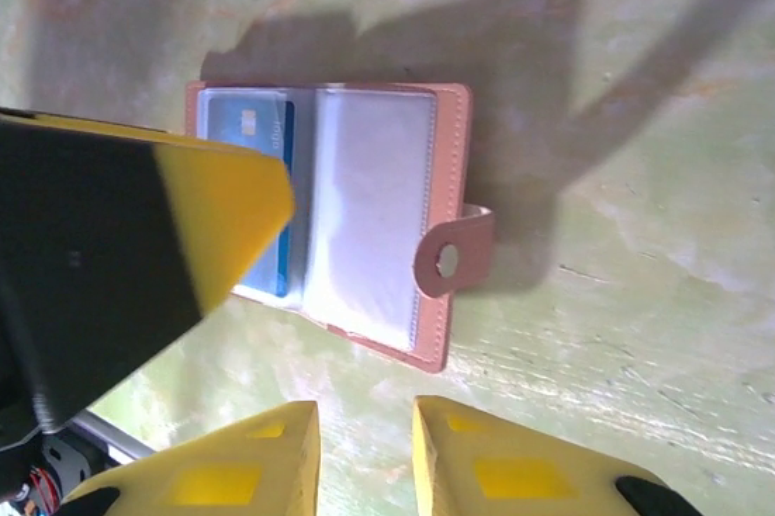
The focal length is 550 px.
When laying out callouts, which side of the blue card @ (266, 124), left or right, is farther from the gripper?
Left.
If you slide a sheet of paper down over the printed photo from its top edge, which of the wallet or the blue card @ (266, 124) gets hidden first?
The blue card.
